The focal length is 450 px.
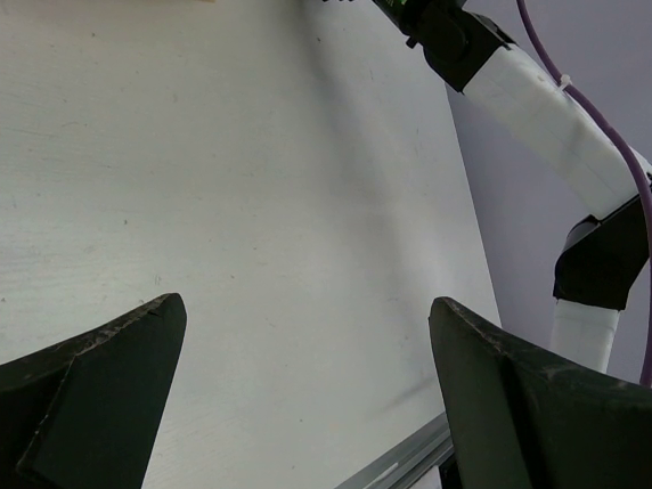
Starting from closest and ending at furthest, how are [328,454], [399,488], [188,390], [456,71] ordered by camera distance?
[188,390] → [328,454] → [456,71] → [399,488]

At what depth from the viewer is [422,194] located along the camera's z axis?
2.196 ft

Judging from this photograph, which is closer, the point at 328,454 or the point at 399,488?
the point at 328,454

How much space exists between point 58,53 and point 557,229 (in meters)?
0.772

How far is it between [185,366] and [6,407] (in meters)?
0.260

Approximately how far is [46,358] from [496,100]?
1.418 feet

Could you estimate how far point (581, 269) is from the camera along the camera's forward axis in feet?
1.378

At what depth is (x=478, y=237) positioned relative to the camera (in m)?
0.806

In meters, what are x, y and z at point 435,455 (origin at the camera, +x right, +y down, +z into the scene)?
(0.132, 0.254, 0.531)

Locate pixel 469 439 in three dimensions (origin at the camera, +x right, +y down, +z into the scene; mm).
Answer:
(35, 48, 109)

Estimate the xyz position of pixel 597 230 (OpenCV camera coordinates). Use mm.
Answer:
(246, -12, 405)

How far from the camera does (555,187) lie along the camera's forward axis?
78.8 centimetres

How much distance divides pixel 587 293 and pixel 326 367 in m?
0.258

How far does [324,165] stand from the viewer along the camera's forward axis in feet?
1.627

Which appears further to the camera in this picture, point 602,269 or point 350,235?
point 350,235

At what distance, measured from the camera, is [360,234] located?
52.0 centimetres

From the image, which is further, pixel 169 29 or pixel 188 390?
pixel 169 29

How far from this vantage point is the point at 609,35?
741 mm

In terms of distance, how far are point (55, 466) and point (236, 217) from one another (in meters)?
0.312

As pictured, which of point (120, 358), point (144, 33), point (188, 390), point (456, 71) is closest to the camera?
point (120, 358)

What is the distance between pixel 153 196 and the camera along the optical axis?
326 millimetres

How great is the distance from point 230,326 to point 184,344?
1.74 inches

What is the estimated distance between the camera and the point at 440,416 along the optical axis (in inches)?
22.30
